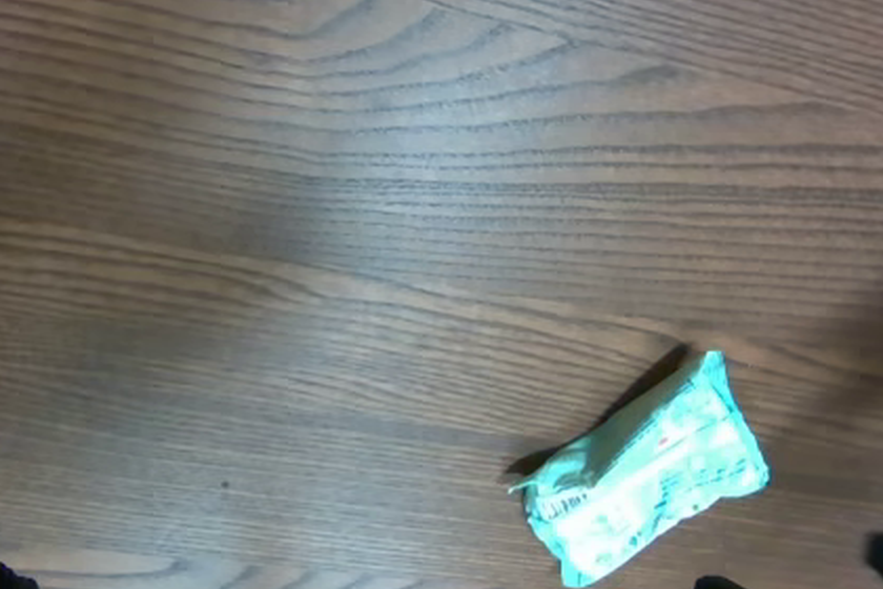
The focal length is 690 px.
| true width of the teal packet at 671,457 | 6.5 cm. |
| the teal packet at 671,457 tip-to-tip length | 11.7 cm. |
